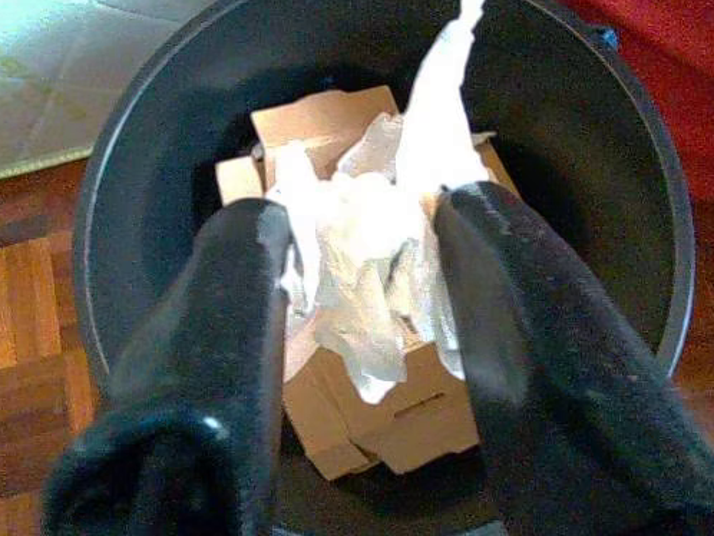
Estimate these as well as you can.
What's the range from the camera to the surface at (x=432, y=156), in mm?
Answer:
110 mm.
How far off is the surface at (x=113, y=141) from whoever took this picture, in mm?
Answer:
290 mm.
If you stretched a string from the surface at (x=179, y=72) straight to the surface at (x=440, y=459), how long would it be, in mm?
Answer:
265 mm.
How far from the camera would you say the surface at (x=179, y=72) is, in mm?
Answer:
302 mm.
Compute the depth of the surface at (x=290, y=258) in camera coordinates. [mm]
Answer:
87 mm.
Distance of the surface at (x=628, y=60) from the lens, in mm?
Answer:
328 mm.
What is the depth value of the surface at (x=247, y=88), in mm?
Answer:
344 mm.
